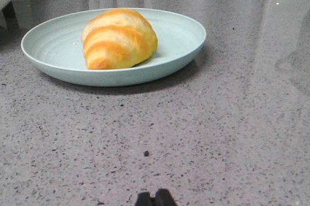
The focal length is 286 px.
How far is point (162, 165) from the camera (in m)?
0.192
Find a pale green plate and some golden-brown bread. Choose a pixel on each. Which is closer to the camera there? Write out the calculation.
Pale green plate: pixel (177, 50), depth ≈ 34.4 cm
Golden-brown bread: pixel (119, 38), depth ≈ 28.7 cm
Comparison: 28.7 < 34.4
Answer: golden-brown bread
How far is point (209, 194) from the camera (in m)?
0.172
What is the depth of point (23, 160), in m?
0.199
